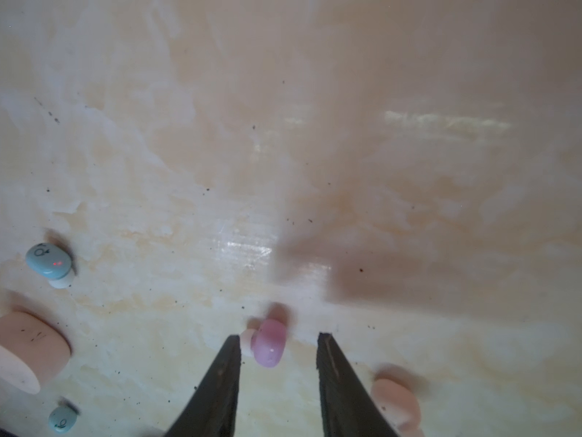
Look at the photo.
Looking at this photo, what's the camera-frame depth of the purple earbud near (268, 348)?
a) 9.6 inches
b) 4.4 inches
b) 4.4 inches
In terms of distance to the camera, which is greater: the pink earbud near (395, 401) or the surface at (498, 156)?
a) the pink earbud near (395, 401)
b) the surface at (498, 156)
a) the pink earbud near (395, 401)
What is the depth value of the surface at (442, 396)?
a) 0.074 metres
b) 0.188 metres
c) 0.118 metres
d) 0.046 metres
c) 0.118 metres
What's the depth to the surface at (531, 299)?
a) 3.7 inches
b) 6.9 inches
a) 3.7 inches
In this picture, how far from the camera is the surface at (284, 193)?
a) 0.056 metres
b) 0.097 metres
b) 0.097 metres
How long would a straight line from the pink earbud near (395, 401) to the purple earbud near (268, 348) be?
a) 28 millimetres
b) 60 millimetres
b) 60 millimetres
